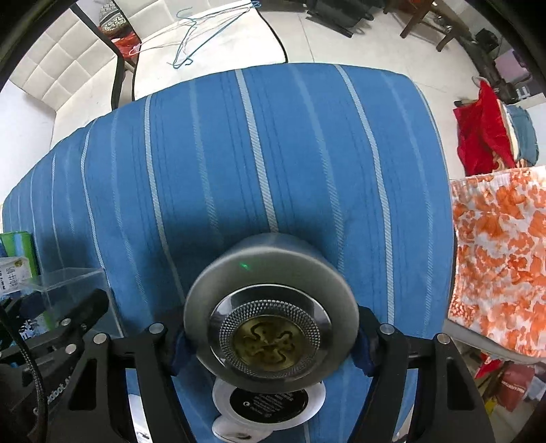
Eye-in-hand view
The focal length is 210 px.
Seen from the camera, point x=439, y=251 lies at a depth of 0.088 meters.
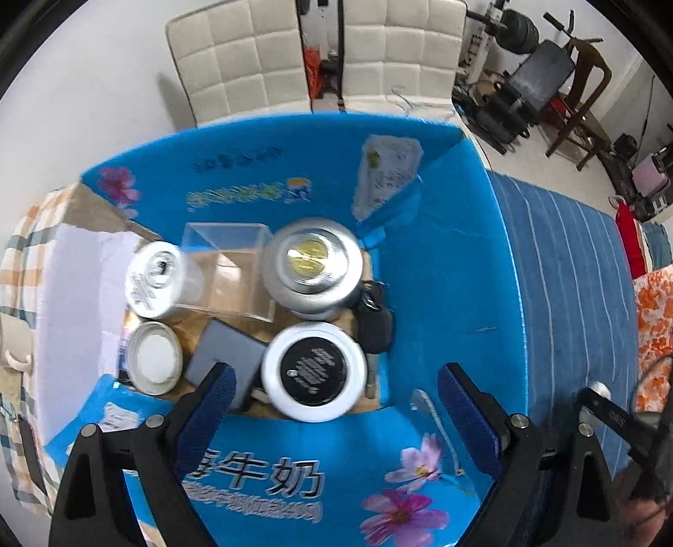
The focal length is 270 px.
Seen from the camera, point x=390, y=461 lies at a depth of 0.139 meters.
